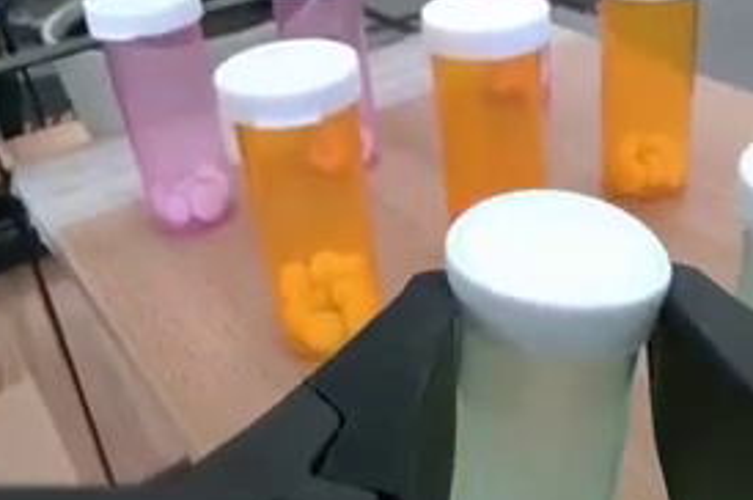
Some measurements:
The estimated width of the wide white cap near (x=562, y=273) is 2.4 centimeters.
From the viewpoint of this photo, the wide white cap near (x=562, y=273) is 9.7 centimeters away.
